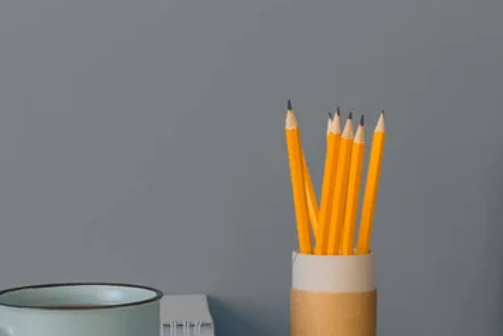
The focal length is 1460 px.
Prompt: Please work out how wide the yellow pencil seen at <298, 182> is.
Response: 0.8 cm

